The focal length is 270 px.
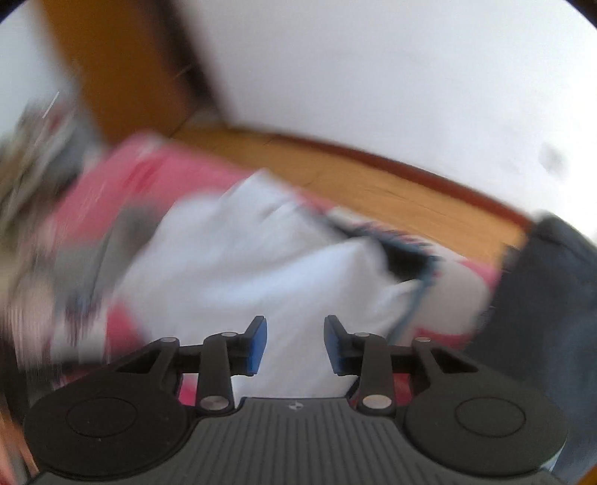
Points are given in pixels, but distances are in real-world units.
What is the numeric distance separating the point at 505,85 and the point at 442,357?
0.945m

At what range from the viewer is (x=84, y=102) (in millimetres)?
1170

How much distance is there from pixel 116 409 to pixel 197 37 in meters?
1.808

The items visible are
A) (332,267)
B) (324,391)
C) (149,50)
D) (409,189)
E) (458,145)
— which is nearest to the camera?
(324,391)

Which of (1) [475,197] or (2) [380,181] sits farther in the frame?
(2) [380,181]

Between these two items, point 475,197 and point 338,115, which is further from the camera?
point 338,115

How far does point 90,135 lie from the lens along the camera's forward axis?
1.347m

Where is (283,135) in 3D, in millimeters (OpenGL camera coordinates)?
(-74, 668, -1472)

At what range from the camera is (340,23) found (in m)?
0.732

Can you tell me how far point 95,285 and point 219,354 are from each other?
45.4cm

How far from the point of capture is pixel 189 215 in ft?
1.144

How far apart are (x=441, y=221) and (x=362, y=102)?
57.2 centimetres

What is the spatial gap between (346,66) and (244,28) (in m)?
0.566

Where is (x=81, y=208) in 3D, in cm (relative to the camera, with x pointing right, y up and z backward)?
(-61.8, 12.7, -60.6)

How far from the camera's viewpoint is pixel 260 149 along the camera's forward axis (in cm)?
148.0

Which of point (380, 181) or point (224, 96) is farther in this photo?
point (224, 96)

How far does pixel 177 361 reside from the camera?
0.248ft

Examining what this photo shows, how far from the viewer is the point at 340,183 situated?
1.191 m

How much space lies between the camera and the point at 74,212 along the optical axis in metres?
0.609

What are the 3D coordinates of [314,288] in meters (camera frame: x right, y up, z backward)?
(0.017, -0.035, -0.265)

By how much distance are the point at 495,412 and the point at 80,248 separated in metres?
0.596

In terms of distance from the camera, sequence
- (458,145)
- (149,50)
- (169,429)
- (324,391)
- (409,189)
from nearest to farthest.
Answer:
(169,429)
(324,391)
(458,145)
(409,189)
(149,50)

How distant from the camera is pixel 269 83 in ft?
3.922
